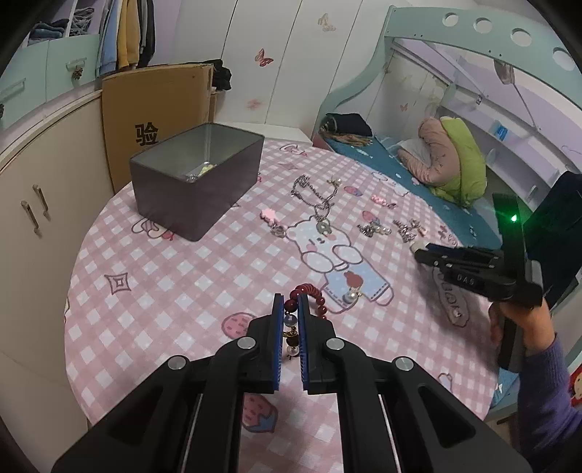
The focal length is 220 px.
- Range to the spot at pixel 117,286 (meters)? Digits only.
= 0.15
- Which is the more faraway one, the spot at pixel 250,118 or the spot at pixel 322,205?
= spot at pixel 250,118
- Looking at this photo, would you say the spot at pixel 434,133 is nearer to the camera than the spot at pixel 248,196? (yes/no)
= No.
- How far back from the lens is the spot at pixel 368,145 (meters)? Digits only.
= 1.52
